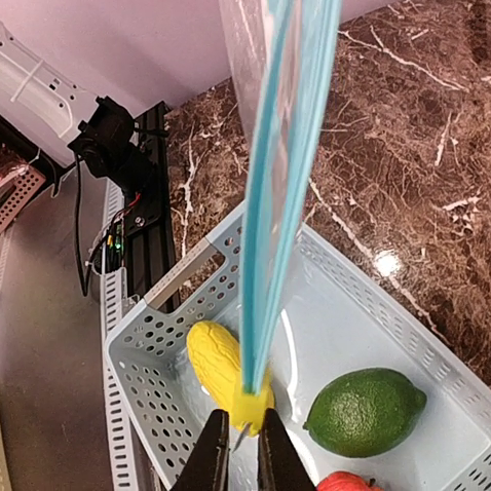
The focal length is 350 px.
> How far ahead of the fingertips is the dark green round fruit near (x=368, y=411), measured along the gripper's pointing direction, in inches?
3.0in
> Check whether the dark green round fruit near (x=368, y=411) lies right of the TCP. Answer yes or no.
yes
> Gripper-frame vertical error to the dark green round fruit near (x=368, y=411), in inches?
down 3.9in
